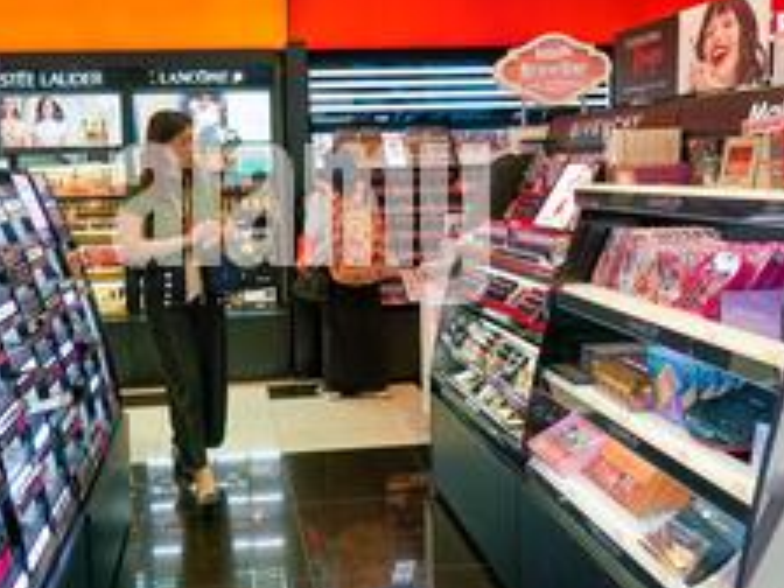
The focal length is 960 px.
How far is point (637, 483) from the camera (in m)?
2.86
